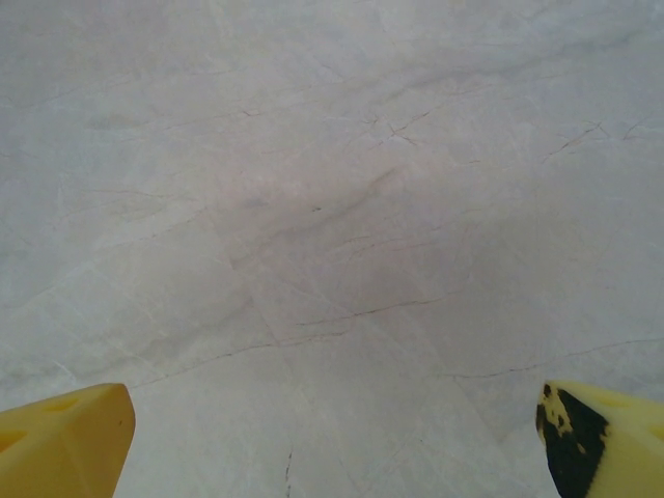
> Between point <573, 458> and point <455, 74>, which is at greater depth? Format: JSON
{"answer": "point <455, 74>"}
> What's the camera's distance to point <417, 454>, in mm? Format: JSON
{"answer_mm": 157}
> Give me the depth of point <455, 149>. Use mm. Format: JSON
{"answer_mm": 206}
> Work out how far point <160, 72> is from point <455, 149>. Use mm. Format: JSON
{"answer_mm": 195}
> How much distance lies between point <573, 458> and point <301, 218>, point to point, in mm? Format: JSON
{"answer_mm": 151}
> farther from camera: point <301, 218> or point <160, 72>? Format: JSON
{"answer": "point <160, 72>"}
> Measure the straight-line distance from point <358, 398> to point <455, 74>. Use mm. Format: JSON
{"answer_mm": 179}
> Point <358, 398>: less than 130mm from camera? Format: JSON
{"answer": false}
